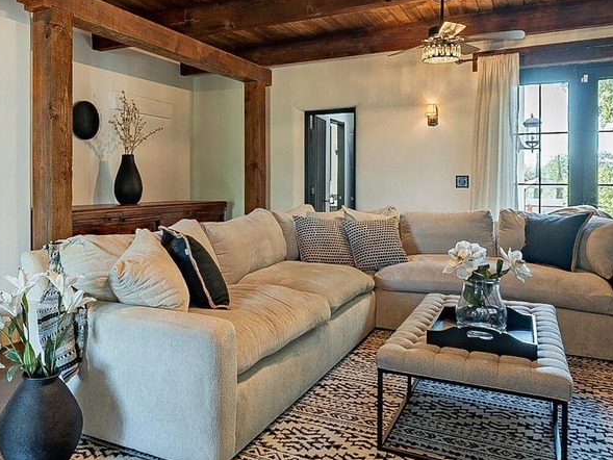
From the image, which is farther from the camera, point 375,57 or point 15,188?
point 375,57

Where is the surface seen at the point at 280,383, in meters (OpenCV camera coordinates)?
(-0.16, 0.77, 2.86)

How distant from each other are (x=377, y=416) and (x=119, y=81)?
15.7 feet

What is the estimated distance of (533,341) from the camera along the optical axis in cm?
285

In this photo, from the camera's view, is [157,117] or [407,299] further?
[157,117]

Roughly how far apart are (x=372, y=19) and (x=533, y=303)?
128 inches

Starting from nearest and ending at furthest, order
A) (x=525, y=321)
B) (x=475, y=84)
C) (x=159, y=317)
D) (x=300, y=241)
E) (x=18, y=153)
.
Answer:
(x=159, y=317)
(x=525, y=321)
(x=18, y=153)
(x=300, y=241)
(x=475, y=84)

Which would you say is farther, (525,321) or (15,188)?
(15,188)

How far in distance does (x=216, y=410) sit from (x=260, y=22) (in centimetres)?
370

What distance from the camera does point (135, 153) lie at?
6305mm

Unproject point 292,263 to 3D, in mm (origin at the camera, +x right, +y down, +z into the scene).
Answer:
(-143, 264, 4566)

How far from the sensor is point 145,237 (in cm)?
277

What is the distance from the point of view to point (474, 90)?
20.0 feet

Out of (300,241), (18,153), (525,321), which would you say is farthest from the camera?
(300,241)

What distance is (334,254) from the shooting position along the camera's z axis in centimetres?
481

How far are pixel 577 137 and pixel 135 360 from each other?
5.09 m

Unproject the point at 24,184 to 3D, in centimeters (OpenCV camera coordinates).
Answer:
(-226, -36, 403)

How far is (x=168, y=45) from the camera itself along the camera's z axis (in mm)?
4539

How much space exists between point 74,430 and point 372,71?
5.38m

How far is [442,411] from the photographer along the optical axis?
10.3 feet

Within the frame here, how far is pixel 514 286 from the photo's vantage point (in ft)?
14.1

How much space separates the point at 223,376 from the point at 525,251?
327 cm

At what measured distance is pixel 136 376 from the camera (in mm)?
2392
